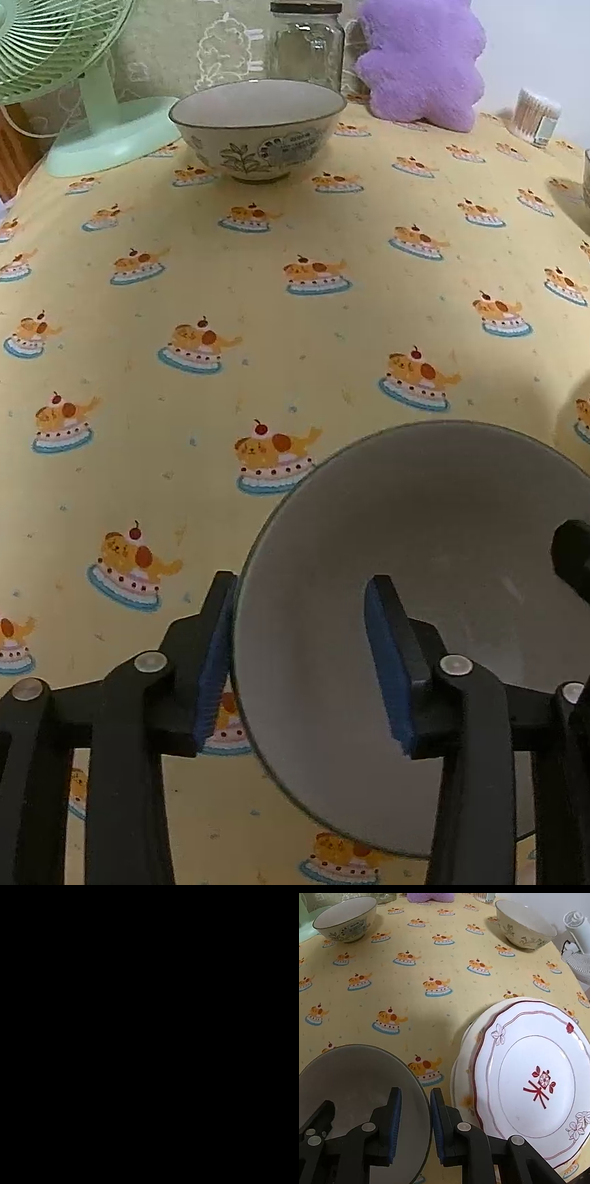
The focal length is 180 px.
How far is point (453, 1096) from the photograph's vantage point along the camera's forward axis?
5.75 inches

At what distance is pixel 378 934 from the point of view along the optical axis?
0.28 metres

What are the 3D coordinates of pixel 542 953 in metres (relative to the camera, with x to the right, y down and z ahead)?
(0.218, -0.181, 0.307)

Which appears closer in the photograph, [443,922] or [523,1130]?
[523,1130]

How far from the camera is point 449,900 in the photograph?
35.2 centimetres

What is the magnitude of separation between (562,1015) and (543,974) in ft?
0.46

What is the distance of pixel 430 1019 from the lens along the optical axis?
216 millimetres

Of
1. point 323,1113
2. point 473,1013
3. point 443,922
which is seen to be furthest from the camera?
point 443,922

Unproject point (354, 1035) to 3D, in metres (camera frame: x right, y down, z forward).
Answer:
(-0.111, -0.005, 0.198)

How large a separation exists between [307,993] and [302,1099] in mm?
200

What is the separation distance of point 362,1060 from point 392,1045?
0.231 feet

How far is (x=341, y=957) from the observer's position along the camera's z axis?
0.25 metres

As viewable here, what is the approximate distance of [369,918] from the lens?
0.750 ft

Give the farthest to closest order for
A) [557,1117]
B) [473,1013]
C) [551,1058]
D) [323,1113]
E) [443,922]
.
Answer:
[443,922], [473,1013], [551,1058], [557,1117], [323,1113]

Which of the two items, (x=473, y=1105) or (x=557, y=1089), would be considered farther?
(x=557, y=1089)

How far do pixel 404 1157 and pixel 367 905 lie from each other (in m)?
0.39

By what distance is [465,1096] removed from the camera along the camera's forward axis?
0.468 ft

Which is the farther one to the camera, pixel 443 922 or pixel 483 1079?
pixel 443 922

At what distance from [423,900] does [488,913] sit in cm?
16.3

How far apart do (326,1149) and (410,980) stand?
22.7 cm

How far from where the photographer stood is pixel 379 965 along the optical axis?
0.810 ft

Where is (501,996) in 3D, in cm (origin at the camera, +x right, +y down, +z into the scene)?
(8.3, -6.0, 24.1)

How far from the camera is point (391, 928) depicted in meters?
0.29
